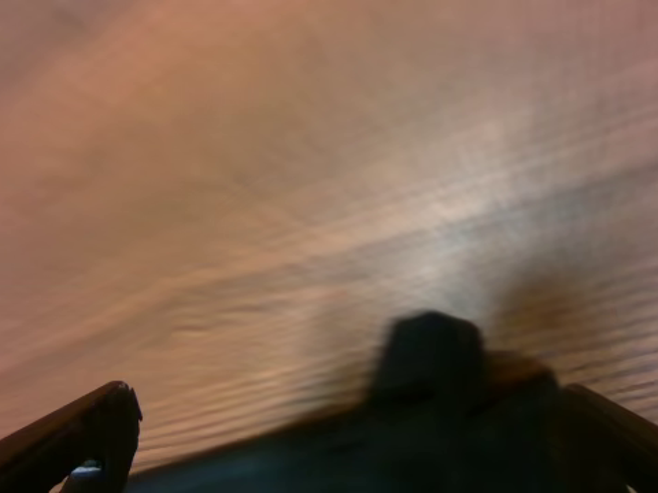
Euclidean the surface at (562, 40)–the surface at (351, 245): 10.3 cm
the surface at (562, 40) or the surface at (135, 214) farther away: The surface at (135, 214)
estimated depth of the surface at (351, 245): 17.2 cm
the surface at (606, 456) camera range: 7.4 cm
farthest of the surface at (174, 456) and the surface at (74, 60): The surface at (74, 60)
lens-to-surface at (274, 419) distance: 18.0 cm
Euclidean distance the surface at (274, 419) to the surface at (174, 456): 5.3 cm
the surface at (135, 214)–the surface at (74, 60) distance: 9.3 cm
